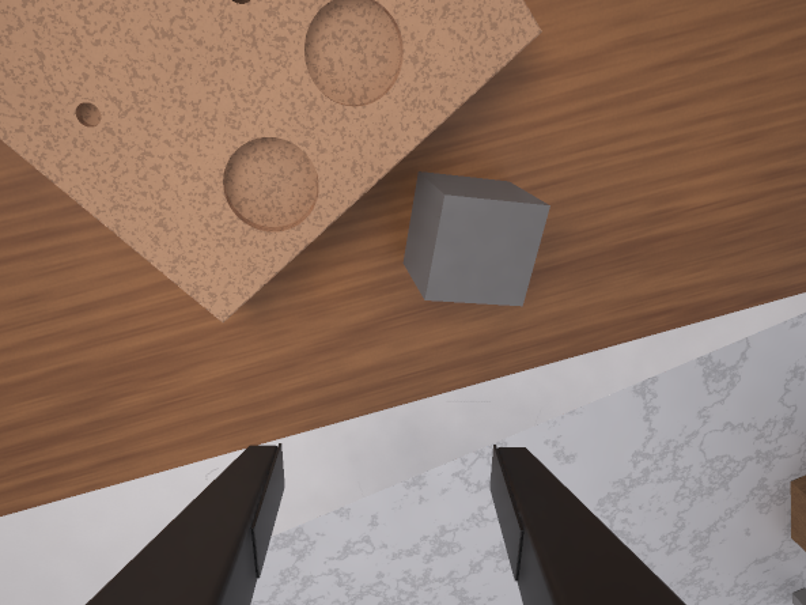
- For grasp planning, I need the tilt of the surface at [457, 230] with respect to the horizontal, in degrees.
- ~0 degrees.
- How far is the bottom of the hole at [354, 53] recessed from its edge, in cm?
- ~0.4 centimetres.
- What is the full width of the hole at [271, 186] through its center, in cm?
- ~2.4 centimetres.
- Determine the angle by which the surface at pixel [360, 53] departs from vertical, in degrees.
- ~90 degrees.
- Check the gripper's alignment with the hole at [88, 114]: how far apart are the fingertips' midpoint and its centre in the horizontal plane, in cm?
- ~9.1 centimetres.
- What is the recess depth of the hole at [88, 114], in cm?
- ~0.3 centimetres.
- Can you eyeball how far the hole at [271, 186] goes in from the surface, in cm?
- ~0.5 centimetres.
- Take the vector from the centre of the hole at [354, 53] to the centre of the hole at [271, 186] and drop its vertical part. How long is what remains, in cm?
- ~3.7 centimetres.
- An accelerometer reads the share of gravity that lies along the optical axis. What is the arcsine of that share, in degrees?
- ~63 degrees.
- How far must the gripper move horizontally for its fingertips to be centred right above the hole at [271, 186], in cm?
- ~5.5 centimetres.
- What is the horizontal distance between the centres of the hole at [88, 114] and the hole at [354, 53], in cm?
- ~6.2 centimetres.
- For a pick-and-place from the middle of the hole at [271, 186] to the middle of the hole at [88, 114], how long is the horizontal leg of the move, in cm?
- ~4.3 centimetres.
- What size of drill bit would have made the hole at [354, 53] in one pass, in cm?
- ~2.3 centimetres.
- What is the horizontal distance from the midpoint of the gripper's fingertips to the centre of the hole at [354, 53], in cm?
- ~8.1 centimetres.
